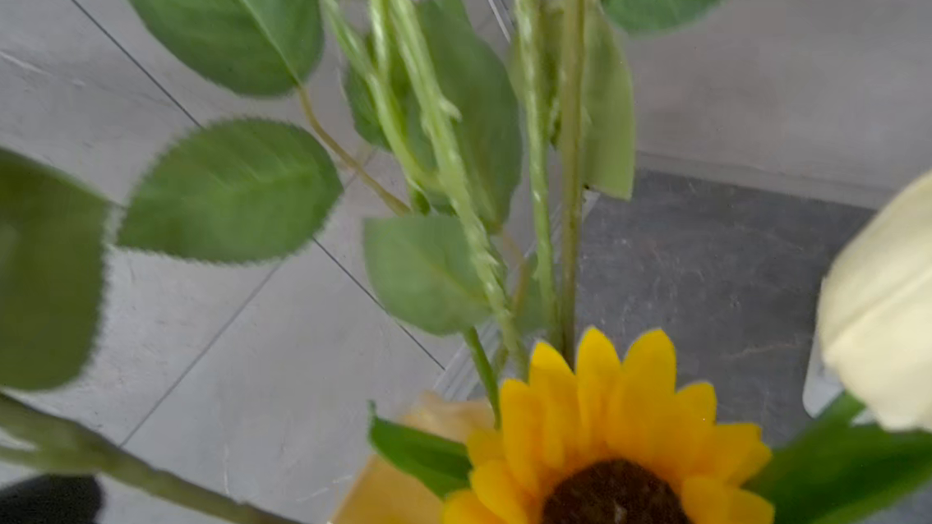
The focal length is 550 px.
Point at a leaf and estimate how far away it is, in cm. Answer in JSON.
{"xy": [228, 169], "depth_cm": 13.1}
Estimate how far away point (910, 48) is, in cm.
35.5
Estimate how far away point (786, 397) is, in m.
0.376
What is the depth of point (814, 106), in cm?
42.9
